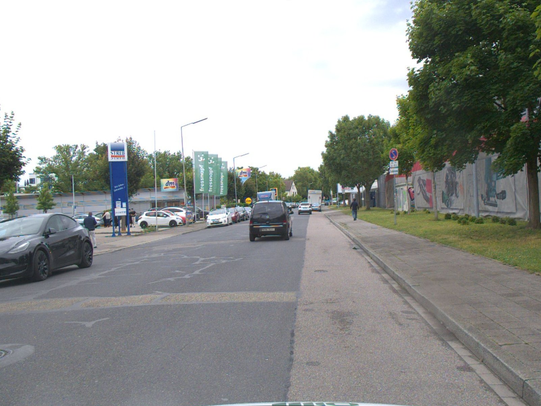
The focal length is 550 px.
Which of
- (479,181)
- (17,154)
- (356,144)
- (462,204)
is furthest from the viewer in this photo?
(356,144)

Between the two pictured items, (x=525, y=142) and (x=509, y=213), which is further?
(x=509, y=213)

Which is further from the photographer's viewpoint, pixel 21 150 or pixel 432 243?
pixel 21 150

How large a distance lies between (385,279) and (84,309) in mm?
5821

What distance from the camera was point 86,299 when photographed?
965 cm

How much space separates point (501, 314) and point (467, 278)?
2.78 metres

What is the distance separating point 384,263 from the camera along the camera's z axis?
13082 millimetres

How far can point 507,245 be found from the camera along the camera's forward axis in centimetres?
1358

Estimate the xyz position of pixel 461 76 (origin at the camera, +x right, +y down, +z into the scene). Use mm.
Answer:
(5266, -3308, 14891)

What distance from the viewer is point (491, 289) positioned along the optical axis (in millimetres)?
8270

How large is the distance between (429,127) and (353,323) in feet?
39.4

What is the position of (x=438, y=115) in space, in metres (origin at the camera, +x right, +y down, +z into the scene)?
(5.97, -2.97, 19.19)

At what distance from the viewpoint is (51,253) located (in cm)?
1372

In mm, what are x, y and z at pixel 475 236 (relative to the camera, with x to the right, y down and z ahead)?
(6483, 1001, 17048)

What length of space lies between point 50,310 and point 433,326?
230 inches

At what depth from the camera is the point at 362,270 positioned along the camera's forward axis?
12.5 meters

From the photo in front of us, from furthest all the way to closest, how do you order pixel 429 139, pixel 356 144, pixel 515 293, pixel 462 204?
pixel 356 144 > pixel 462 204 > pixel 429 139 > pixel 515 293

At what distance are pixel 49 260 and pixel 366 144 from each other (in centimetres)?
4755

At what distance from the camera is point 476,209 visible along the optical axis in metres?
27.0

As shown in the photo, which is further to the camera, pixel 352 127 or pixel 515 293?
pixel 352 127

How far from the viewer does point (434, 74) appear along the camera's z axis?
1707 cm

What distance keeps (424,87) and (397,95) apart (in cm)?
1232

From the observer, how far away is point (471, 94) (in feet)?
49.7
